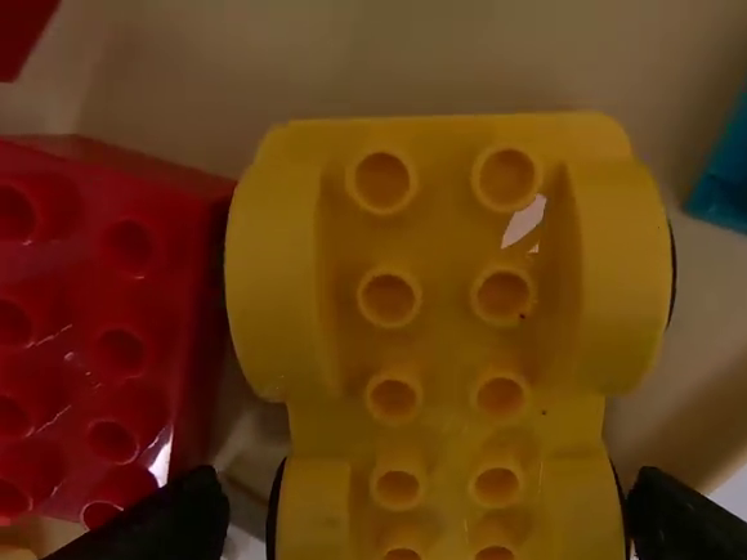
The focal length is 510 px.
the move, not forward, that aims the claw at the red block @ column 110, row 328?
left: 1.8 inches / up: 1.5 inches

